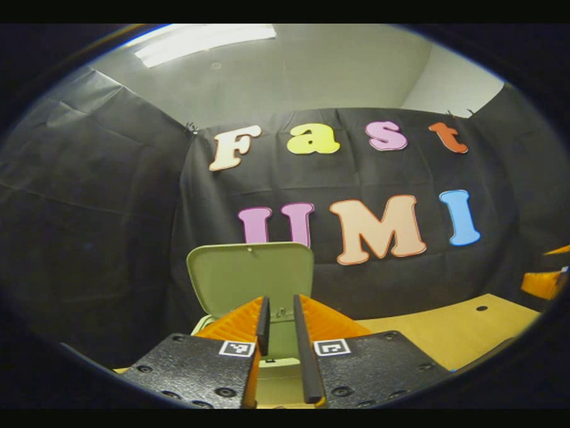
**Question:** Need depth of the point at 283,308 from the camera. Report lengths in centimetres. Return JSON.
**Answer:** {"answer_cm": 32.3}

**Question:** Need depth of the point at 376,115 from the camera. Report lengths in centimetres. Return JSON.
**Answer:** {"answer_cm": 85.9}

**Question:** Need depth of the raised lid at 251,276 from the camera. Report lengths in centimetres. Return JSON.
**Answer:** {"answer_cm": 31.1}

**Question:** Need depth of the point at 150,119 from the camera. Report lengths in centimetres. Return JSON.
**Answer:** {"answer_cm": 72.6}

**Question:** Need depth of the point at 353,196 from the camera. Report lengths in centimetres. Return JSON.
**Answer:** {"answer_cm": 72.0}

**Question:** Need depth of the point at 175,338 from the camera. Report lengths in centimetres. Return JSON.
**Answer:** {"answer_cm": 6.5}

